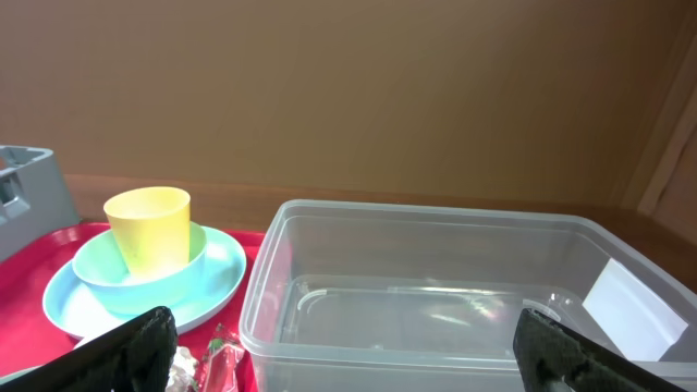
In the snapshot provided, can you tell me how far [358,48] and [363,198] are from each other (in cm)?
23.7

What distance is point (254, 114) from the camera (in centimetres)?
57.8

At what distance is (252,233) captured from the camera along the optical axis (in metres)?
0.449

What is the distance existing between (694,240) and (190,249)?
71.2cm

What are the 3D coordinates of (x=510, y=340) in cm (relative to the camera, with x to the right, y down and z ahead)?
(15.2, 13.5, 32.4)

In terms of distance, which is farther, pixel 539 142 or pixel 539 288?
pixel 539 142

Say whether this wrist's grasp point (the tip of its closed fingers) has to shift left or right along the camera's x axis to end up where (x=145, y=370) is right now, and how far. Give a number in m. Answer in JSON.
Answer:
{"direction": "left", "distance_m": 0.046}

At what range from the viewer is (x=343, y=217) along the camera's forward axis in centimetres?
34.3

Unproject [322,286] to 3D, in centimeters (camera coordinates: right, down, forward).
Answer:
(-2.4, 9.7, 37.4)

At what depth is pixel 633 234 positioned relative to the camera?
545 mm

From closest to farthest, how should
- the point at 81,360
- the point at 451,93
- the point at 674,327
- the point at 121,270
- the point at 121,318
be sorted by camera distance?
the point at 81,360 → the point at 674,327 → the point at 121,318 → the point at 121,270 → the point at 451,93

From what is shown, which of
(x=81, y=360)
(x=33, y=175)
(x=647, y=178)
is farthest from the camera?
(x=647, y=178)

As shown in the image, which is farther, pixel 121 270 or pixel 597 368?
pixel 121 270

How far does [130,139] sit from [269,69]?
27.5 cm

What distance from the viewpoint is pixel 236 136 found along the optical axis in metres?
0.595

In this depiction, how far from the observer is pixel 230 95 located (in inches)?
22.27

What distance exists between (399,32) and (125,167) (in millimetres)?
516

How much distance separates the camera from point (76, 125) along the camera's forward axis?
1.936 feet

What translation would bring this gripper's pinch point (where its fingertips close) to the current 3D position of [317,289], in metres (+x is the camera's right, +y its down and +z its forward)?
(-0.029, 0.064, 0.277)

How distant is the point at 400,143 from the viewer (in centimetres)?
59.3

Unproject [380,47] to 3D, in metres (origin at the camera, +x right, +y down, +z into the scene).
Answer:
(0.053, -0.222, 0.530)

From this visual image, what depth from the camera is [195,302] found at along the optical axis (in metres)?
0.328

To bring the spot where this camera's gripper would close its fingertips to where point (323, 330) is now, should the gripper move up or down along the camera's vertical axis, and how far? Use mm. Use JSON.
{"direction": "down", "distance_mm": 91}

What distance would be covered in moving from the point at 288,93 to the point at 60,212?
1.135 feet

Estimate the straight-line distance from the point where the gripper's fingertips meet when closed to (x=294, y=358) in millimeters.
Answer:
113

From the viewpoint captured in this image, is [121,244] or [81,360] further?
[121,244]

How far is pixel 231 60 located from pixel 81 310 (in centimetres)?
39.0
